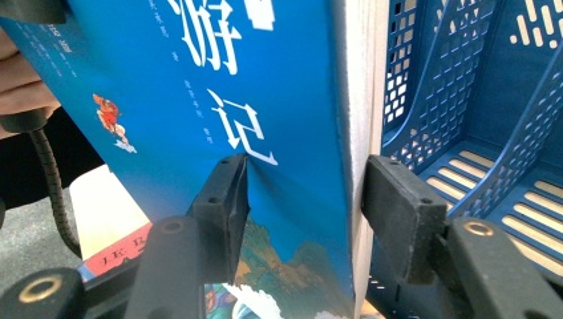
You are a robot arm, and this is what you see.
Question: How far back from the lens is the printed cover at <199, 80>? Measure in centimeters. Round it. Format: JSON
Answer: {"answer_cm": 10}

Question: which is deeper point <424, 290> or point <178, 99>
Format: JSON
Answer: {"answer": "point <424, 290>"}

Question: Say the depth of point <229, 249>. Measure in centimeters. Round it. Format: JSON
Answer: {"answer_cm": 7}

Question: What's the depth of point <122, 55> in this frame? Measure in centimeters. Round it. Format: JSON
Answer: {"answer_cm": 12}

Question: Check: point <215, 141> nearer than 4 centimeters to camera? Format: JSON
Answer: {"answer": false}

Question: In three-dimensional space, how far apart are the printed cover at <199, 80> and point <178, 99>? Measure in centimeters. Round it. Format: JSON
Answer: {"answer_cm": 1}

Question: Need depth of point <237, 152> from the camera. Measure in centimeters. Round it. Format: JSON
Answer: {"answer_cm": 10}

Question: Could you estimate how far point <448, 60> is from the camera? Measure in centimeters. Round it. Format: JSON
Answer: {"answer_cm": 27}

